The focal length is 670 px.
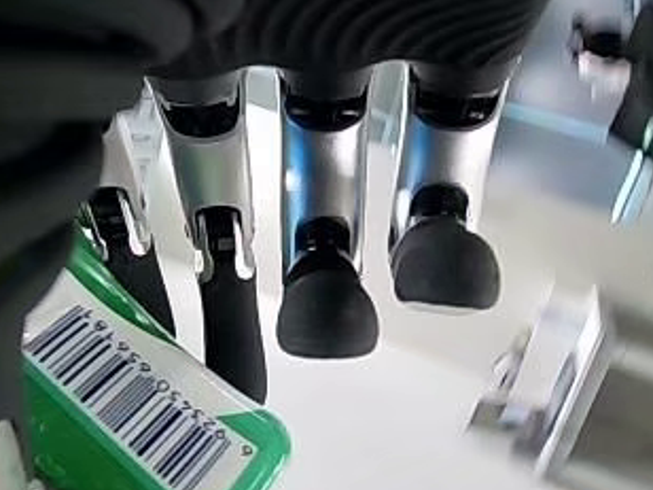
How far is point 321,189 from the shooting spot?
0.482ft

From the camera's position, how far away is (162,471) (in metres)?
0.127

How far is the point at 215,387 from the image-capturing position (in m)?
0.142

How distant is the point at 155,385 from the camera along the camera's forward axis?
136 mm

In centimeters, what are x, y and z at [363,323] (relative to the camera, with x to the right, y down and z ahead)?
(0.8, 1.8, 15.1)

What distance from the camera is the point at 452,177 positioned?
14.2cm

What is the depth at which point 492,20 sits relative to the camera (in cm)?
8.1

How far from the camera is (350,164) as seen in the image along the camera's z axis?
146 millimetres

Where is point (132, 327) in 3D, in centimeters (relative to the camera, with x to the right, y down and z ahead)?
(-4.2, 1.8, 14.3)

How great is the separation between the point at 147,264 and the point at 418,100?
80 mm

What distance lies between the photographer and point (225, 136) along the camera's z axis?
0.467 ft

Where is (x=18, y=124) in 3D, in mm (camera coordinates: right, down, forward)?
(-26, -10, 56)

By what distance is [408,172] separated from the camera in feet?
0.469

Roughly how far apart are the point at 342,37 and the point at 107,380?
8.8cm
